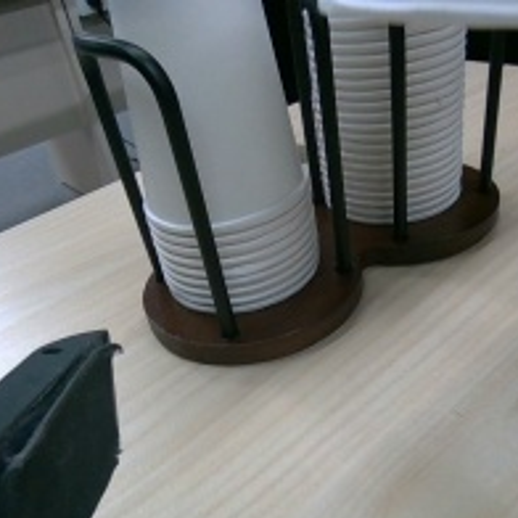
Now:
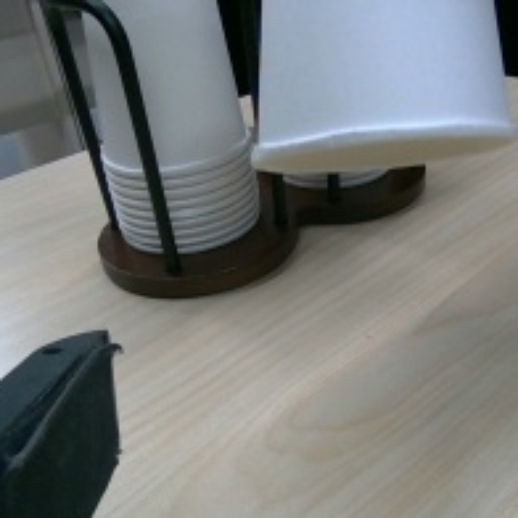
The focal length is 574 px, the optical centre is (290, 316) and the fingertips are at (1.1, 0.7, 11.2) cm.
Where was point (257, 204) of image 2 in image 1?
[317, 249]
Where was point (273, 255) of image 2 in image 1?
[338, 311]
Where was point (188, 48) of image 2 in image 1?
[240, 91]
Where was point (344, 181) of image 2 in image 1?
[412, 213]
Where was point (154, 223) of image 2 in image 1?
[206, 282]
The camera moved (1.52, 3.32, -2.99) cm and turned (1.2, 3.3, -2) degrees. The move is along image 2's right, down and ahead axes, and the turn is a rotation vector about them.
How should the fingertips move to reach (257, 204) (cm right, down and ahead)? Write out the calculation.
In image 1: (317, 249)
Lens distortion: small
Without the rotation = (317, 249) rotated by (-1.2, -3.3, 2) degrees = (286, 262)
Shift in y = 262 − 204 = 58 px
Pixels from centre = 262 − 316 = -54 px
Depth = (focal length × move down − pixels from centre × move ahead) / shift = (574 × 3.32 − (-54) × (-2.99)) / 58 = (1905.68 − 161.46) / 58 = 1744.22 / 58 = 30.1 cm
Right of the camera = (x − centre x) × depth / focal length = (257 − 290) × 30.1 / 574 = -1.7 cm
Down from the camera = (y − centre y) × depth / focal length = (204 − 316) × 30.1 / 574 = -5.9 cm
Offset = (right, down, depth) − fingertips = (-1.7, -5.9, 30.1) − (1.1, 0.7, 11.2) = (-2.8, -6.6, 18.9) cm
Between the fingers? no
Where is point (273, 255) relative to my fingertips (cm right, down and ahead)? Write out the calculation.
In image 1: (338, 311)
Lens distortion: small
Without the rotation = (338, 311) rotated by (-1.2, -3.3, 2) degrees = (305, 324)
Shift in y = 324 − 255 = 69 px
Pixels from centre = 324 − 316 = 8 px
Depth = (focal length × move down − pixels from centre × move ahead) / shift = (574 × 3.32 − 8 × (-2.99)) / 69 = (1905.68 − (-23.92)) / 69 = 1929.6 / 69 = 28.0 cm
Right of the camera = (x − centre x) × depth / focal length = (273 − 290) × 28.0 / 574 = -0.8 cm
Down from the camera = (y − centre y) × depth / focal length = (255 − 316) × 28.0 / 574 = -3.0 cm
Offset = (right, down, depth) − fingertips = (-0.8, -3.0, 28.0) − (1.1, 0.7, 11.2) = (-1.9, -3.7, 16.8) cm
Between the fingers? no
